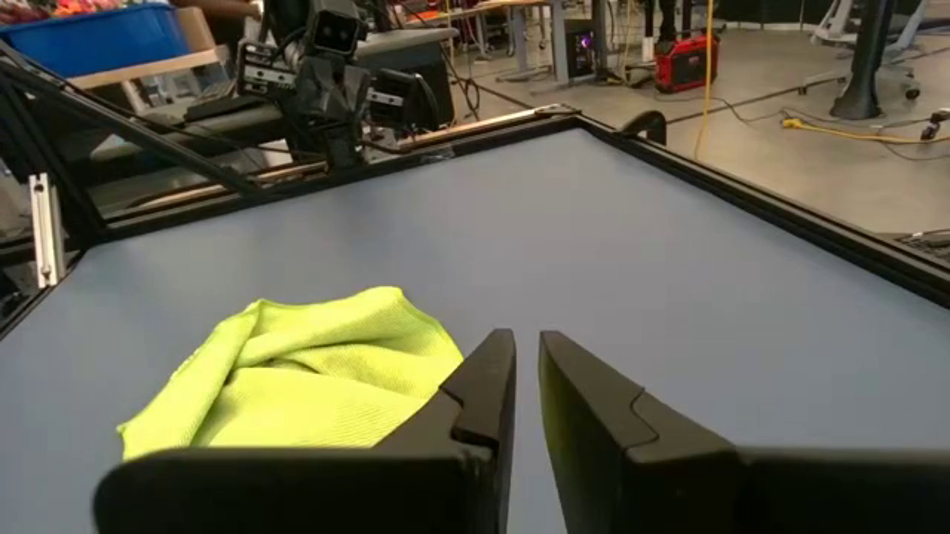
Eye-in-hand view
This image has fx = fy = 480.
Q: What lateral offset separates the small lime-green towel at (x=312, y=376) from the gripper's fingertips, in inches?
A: Left by 4.5in.
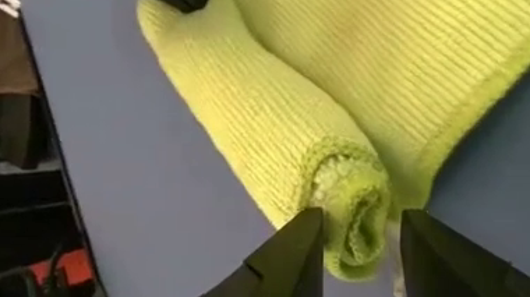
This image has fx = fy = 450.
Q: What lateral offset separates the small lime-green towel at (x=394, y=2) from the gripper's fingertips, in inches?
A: Right by 0.5in.
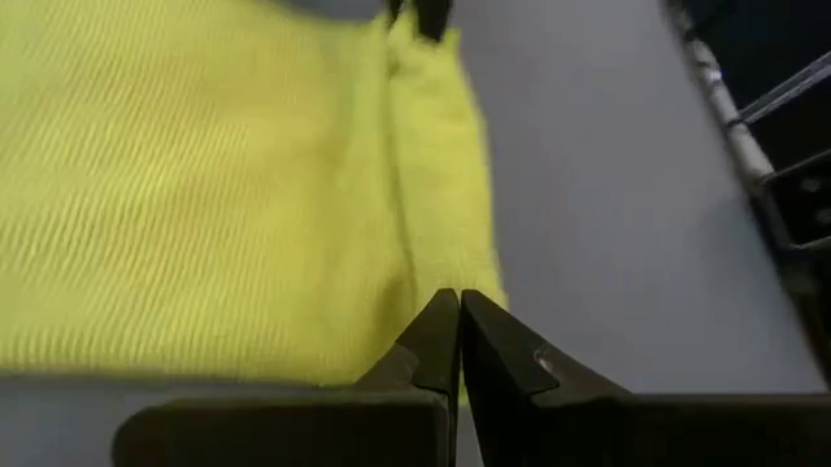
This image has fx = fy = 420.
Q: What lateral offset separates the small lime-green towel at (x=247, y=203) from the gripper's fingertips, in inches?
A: Left by 2.7in.
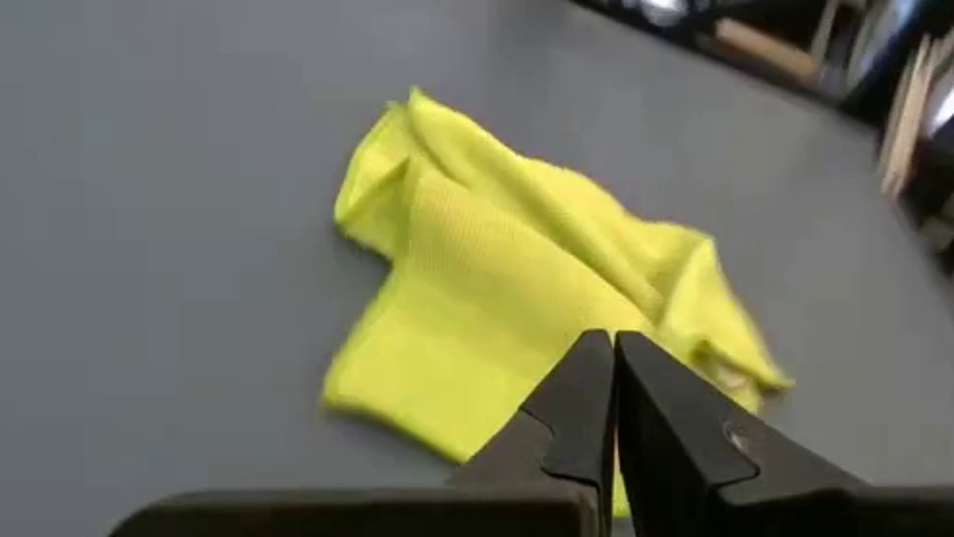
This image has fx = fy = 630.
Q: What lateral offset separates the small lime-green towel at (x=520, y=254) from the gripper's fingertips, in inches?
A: Left by 1.0in.
